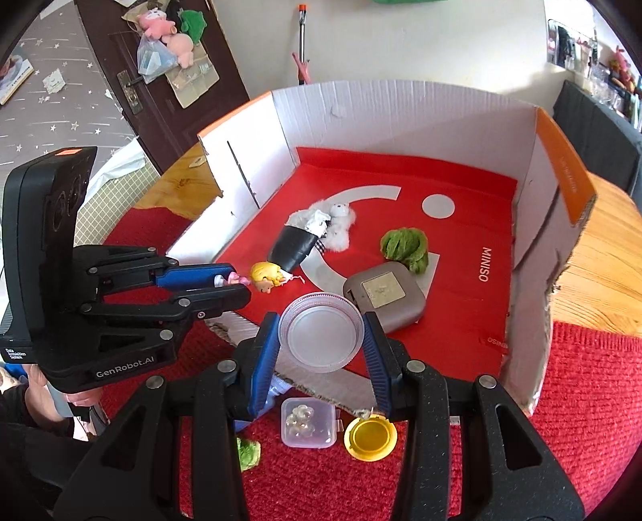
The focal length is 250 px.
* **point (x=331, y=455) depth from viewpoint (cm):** 11.6
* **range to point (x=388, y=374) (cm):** 7.3
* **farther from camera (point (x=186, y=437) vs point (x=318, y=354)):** point (x=186, y=437)
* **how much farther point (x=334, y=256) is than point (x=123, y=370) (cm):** 12.9
